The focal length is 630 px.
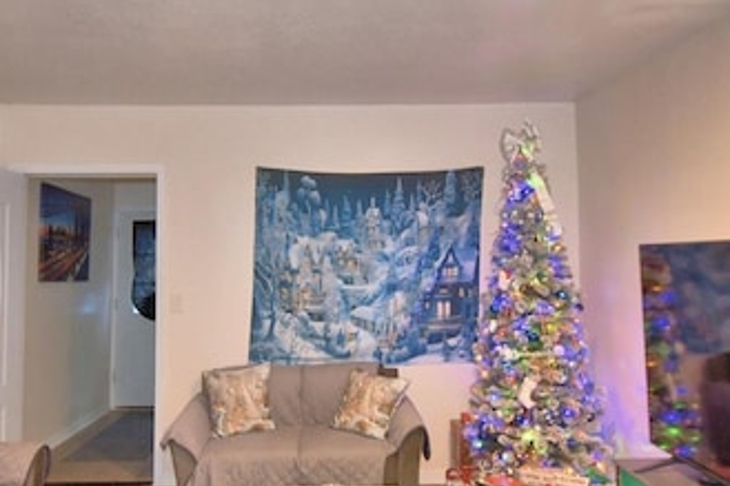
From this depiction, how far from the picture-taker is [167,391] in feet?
13.7

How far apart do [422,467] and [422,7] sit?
10.1ft

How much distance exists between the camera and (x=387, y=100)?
13.9ft

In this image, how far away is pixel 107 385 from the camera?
6.39 meters

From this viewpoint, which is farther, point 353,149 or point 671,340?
point 353,149

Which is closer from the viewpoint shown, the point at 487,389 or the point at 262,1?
the point at 262,1

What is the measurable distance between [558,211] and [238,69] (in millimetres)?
2407

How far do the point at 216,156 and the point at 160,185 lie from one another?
429 mm

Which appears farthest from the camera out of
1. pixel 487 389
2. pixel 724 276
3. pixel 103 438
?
pixel 103 438

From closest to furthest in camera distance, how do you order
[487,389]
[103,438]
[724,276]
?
[724,276], [487,389], [103,438]

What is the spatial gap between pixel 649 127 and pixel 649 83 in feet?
0.78

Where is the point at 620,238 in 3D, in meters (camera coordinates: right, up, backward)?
(1.52, 0.03, -3.87)

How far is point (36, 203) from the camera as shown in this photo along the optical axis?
469 centimetres

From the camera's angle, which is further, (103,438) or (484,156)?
(103,438)

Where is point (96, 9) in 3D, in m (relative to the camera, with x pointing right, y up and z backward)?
(-1.14, 0.99, -2.60)

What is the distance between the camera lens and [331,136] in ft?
14.3

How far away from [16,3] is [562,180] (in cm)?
348

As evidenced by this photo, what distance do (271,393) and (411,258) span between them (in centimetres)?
130

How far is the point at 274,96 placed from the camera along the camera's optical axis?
4.06 m

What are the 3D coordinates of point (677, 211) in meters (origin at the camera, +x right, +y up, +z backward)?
(1.55, 0.16, -3.23)

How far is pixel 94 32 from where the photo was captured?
9.34 feet

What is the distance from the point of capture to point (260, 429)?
3.75 meters

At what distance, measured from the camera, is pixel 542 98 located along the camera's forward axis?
4303 millimetres
